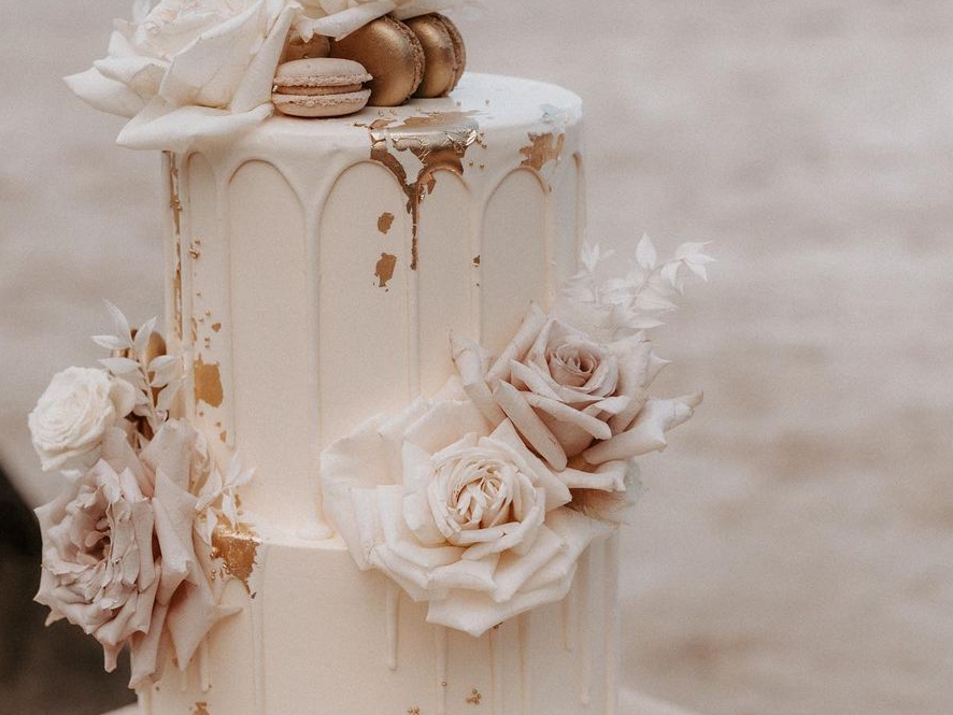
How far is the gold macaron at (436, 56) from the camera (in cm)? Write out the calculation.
Edges: (433, 13), (444, 96)
Physical size ≈ 6.5 cm
Apparent size = √((444 - 433)² + (96 - 13)²) = 84 px
Focal length ≈ 1720 px
Depth = focal length · physical size / apparent size = 1720 · 6.5 / 84 = 133.1 cm
